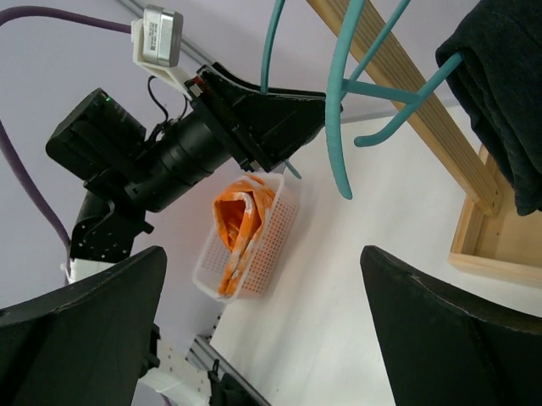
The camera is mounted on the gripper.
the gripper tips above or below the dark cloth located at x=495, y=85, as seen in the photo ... below
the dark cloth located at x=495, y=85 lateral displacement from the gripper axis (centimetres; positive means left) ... -13.4
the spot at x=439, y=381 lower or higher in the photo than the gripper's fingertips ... lower
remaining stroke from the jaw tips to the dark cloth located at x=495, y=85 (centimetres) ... 9.5
